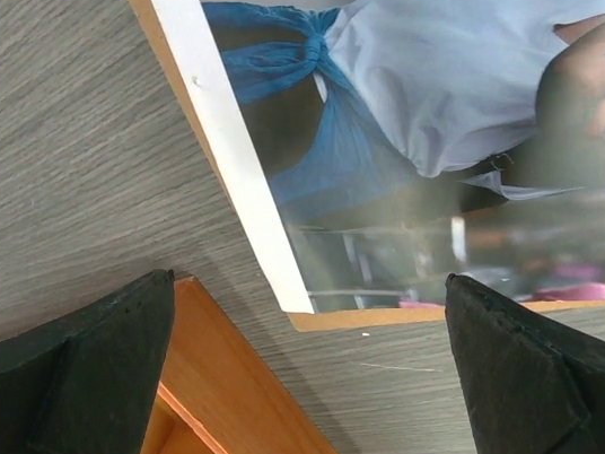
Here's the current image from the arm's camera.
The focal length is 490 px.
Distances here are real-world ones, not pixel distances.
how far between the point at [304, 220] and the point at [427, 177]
I get 1.9 inches.

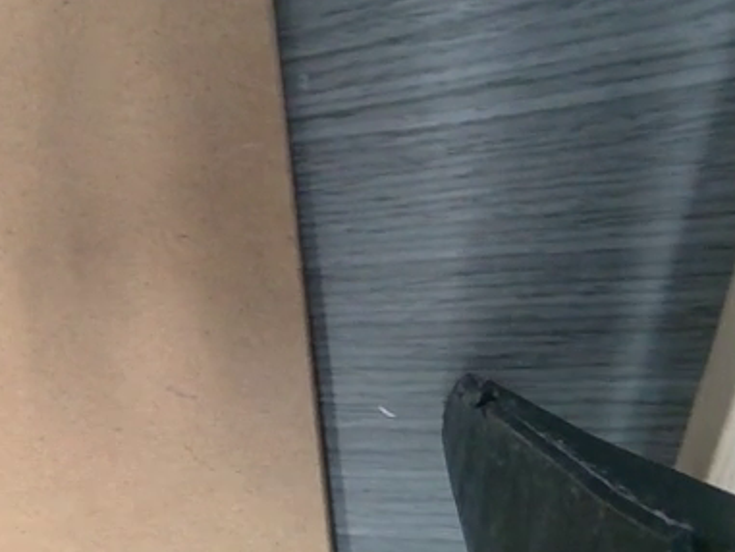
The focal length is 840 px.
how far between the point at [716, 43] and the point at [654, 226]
I get 1.1 inches.

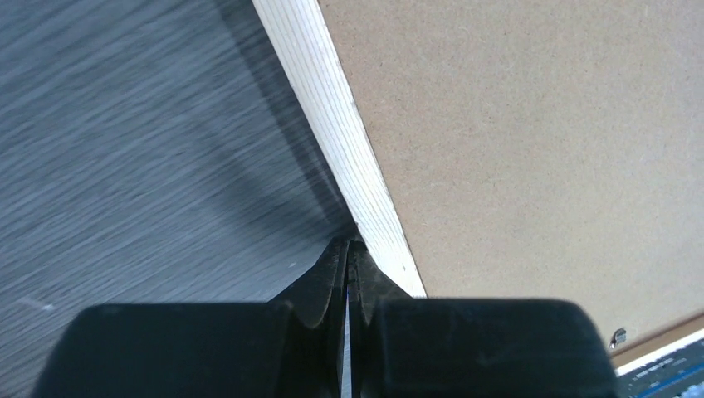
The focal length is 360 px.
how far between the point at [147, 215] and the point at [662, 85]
I get 8.2 inches.

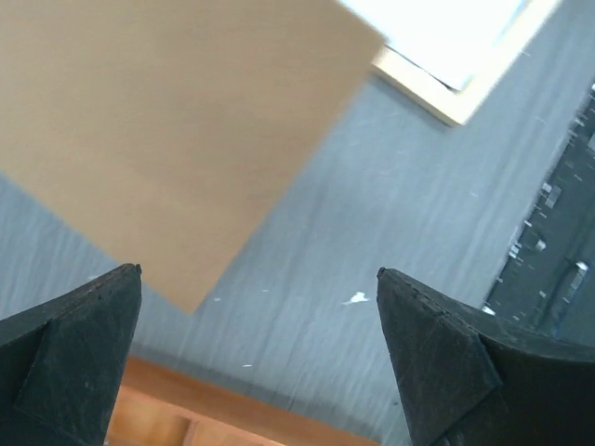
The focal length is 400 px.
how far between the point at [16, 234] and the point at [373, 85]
I get 13.9 inches.

